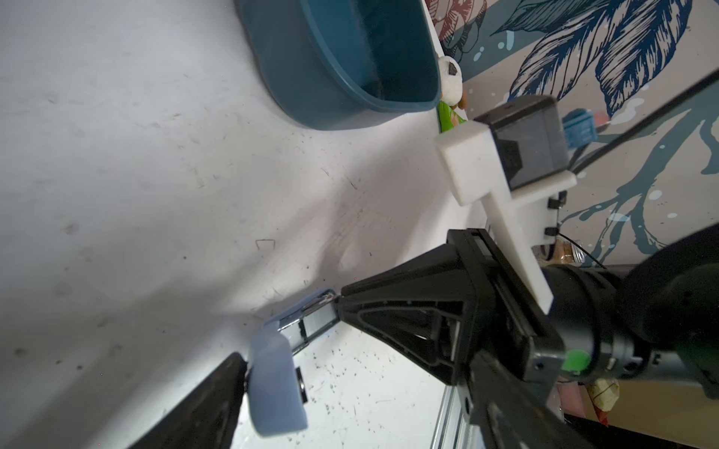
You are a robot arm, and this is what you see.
[request] my fingertips and the blue cover seen at <272, 381>: how far apart? Round it.
[reply] 3 cm
